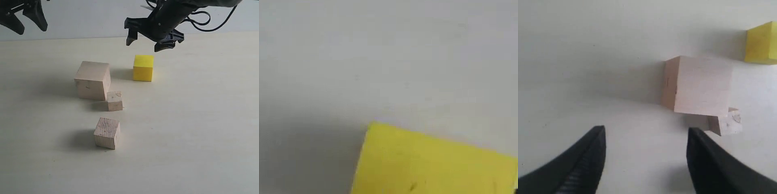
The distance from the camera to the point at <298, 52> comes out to 26.1 cm.
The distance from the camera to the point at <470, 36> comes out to 23.2 cm.
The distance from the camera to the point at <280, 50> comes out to 26.6 cm.
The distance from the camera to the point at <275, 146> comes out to 25.7 cm.
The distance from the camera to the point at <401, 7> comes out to 24.6 cm.
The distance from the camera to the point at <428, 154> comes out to 16.9 cm.
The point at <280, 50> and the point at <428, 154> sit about 13.6 cm from each other.
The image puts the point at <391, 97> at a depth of 23.9 cm.
